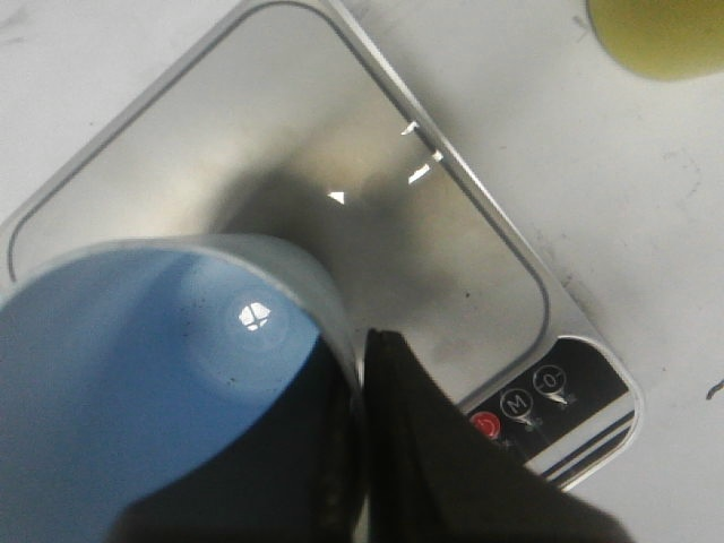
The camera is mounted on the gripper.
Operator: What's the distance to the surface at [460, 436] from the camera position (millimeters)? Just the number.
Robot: 79
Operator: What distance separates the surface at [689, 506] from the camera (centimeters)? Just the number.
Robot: 22
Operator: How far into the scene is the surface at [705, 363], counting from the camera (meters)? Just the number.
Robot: 0.22
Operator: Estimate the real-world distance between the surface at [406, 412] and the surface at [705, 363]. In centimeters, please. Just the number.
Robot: 18
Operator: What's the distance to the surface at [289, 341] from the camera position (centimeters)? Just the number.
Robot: 19
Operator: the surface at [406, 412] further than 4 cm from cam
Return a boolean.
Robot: true
